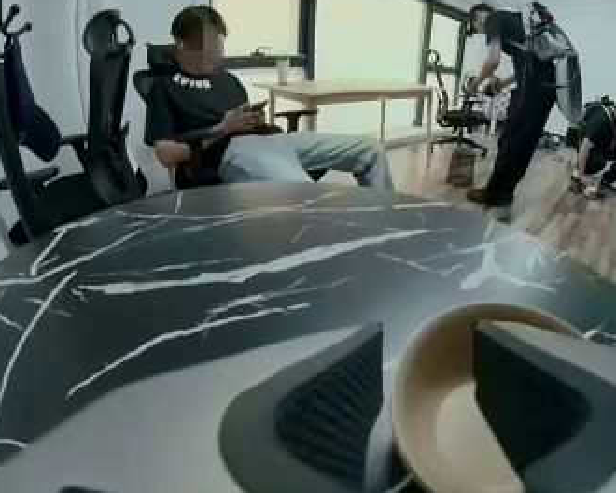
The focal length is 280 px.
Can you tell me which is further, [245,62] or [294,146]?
[245,62]

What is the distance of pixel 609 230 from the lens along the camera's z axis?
1.19m

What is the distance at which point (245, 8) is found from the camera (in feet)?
6.08

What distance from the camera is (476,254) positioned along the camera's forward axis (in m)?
0.27

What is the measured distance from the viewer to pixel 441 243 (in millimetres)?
292

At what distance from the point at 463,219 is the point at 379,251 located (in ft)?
0.43

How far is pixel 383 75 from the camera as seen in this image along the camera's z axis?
8.970 ft

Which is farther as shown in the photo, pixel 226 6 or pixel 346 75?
pixel 346 75

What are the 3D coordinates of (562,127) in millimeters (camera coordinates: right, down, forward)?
(3607, -1649, 2686)

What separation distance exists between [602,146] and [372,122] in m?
2.42

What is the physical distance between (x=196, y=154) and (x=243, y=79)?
151.0 cm

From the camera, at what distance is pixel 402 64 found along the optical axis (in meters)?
2.75

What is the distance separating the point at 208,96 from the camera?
1.19m

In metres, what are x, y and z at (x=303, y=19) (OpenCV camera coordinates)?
(-0.195, -1.935, 2.061)

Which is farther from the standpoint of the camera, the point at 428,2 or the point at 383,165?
the point at 428,2

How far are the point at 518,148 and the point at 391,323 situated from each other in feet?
5.88

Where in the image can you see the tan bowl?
[467, 424]

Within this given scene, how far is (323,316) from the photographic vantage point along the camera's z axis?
24.0 centimetres
